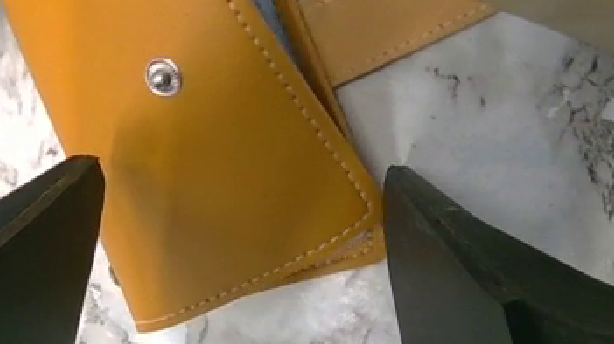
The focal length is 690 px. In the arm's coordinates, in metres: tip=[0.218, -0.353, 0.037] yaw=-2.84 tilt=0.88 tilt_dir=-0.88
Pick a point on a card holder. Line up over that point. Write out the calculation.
Card holder: pixel (240, 191)
Going straight down, the gripper lands at: (237, 181)
Error right in the picture ≈ 0.000 m
Error up in the picture ≈ -0.002 m
Picture right, in the arm's axes = (cos(yaw), sin(yaw)) = (cos(-2.84), sin(-2.84)) = (-0.955, -0.297)
Picture up, in the arm's axes = (-sin(yaw), cos(yaw)) = (0.297, -0.955)
Move = error right × picture right + error up × picture up = 0.000 × (-0.955, -0.297) + (-0.002) × (0.297, -0.955) = (-0.001, 0.002) m
Target = tip + move = (0.218, -0.353) + (-0.001, 0.002) = (0.217, -0.351) m
Length of the move = √((-0.001)² + 0.002²) = 0.002 m
Lined up already (within 0.02 m)? 0.002 < 0.02, so yes
